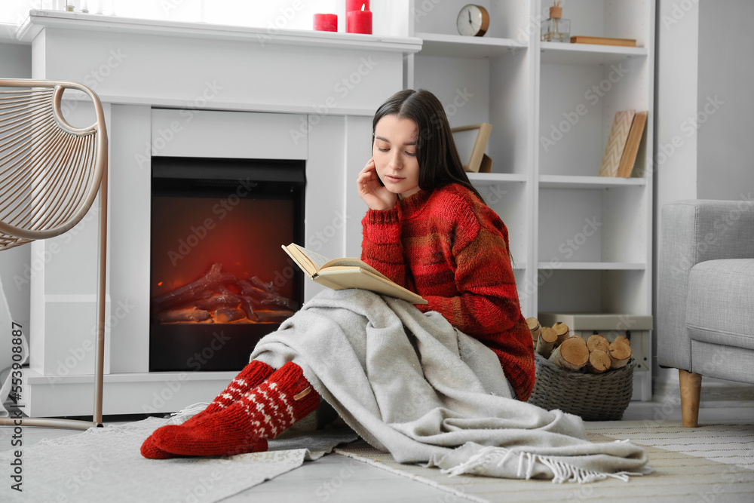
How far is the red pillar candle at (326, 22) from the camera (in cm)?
229.9
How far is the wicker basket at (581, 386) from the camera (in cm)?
207.0
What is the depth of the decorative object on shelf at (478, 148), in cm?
249.0
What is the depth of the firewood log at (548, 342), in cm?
217.8
